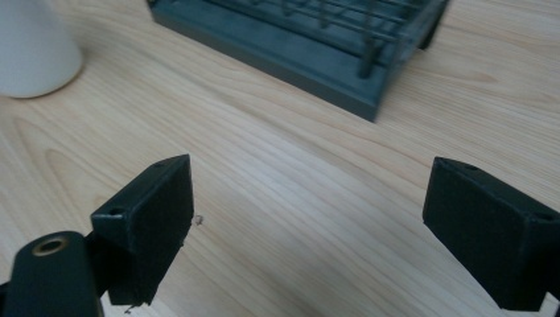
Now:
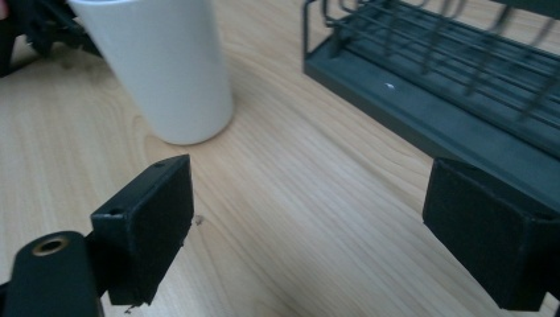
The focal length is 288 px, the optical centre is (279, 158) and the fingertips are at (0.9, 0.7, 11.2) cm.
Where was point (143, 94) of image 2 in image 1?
out of view
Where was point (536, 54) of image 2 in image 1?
out of view
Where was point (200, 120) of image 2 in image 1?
[45, 71]
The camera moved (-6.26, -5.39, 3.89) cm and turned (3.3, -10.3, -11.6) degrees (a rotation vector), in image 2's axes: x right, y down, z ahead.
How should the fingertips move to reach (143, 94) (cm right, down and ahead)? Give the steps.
In image 1: out of view, so can't triangulate
Depth ≈ 17.2 cm
Right of the camera = (x − centre x) × depth ÷ focal length = (143 − 279) × 17.2 ÷ 288 = -8.1 cm
Down from the camera = (y − centre y) × depth ÷ focal length = (94 − 158) × 17.2 ÷ 288 = -3.8 cm
From the fingertips = (right, down, depth) − fingertips = (-8.1, -3.8, 17.2) − (0.9, 0.7, 11.2) = (-9.0, -4.5, 6.0) cm
If I closed now, would that point be between the fingertips? no
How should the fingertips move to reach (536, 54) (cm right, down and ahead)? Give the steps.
In image 1: out of view, so can't triangulate
Depth ≈ 20.1 cm
Right of the camera ≈ 18.1 cm
Down from the camera ≈ -7.3 cm
From the fingertips = (right, down, depth) − fingertips = (18.1, -7.3, 20.1) − (0.9, 0.7, 11.2) = (17.2, -8.0, 8.9) cm
If I closed now, would that point be between the fingertips? no
